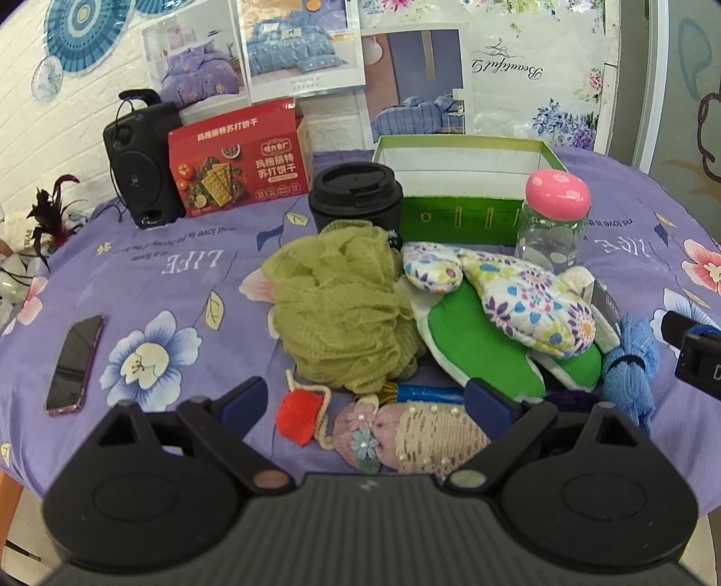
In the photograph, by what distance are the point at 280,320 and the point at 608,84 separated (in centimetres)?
72.9

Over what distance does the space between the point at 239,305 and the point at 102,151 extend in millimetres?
610

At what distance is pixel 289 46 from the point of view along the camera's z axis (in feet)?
1.421

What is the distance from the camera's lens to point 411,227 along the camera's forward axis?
38.6 cm

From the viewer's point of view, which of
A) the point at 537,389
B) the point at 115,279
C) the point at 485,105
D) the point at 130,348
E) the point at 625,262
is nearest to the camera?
the point at 537,389

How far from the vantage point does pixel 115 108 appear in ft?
1.505

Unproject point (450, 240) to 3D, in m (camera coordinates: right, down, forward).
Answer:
(0.094, -0.072, 0.393)

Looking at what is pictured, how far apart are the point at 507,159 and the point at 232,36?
52.3cm

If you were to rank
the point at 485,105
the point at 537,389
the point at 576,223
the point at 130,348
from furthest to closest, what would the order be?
1. the point at 485,105
2. the point at 130,348
3. the point at 576,223
4. the point at 537,389

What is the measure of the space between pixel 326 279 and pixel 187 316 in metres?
0.214

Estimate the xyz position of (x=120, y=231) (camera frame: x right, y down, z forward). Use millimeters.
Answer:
(-496, -136, 518)

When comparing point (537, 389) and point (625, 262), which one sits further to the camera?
point (625, 262)

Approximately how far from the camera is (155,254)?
0.442 m

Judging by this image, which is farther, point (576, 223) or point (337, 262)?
point (576, 223)

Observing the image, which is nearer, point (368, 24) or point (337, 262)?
point (337, 262)

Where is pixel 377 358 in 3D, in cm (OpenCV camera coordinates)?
(0.4, 3.8, 21.7)

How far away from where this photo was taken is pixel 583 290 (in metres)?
0.274

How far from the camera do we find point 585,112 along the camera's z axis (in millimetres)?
487

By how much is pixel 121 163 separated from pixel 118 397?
41.7 cm

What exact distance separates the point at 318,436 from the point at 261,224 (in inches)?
13.07

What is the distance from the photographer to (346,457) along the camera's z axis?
215mm

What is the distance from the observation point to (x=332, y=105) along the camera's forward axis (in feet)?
1.731

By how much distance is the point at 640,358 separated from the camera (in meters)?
0.204
